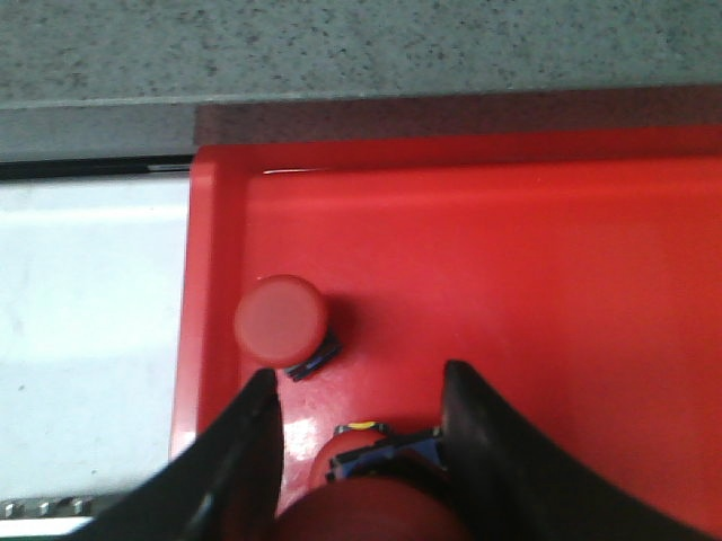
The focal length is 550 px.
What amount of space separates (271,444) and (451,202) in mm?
236

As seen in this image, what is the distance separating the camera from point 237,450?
3.21 inches

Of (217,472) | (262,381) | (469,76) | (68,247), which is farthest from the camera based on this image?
(68,247)

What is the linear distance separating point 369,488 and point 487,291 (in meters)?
0.213

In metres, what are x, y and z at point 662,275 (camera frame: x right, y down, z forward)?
(0.163, 0.010, 0.300)

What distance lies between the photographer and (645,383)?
0.284 metres

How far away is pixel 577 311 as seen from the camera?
0.295 m

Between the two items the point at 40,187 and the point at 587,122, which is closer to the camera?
the point at 587,122

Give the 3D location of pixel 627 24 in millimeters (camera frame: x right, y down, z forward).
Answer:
(117, -101, 243)

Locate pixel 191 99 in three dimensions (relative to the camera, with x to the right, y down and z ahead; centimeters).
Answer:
(-7.0, -6.6, 23.4)

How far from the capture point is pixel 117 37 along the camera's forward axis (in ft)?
0.795

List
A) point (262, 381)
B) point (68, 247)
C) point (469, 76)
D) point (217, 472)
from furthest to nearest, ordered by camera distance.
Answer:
point (68, 247), point (469, 76), point (262, 381), point (217, 472)

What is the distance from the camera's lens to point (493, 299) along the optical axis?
29.8 centimetres

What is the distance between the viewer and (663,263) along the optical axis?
302 mm

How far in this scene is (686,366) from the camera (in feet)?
0.938

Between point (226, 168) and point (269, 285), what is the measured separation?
106mm

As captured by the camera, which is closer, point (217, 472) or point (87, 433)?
point (217, 472)

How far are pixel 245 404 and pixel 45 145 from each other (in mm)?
241

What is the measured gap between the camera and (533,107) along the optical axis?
0.250 m

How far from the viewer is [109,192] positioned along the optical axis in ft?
1.066

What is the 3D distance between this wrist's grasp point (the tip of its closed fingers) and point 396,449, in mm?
25

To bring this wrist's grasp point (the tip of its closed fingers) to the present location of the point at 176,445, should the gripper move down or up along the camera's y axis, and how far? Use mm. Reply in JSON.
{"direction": "down", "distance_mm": 53}

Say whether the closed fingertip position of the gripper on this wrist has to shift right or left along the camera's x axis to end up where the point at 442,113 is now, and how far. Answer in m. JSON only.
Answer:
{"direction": "right", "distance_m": 0.035}

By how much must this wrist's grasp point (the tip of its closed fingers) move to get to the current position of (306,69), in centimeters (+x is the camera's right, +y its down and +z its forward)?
(-2.5, -11.2, 12.0)

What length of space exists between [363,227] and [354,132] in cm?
6.1

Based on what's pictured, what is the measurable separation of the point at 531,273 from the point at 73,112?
23.6cm
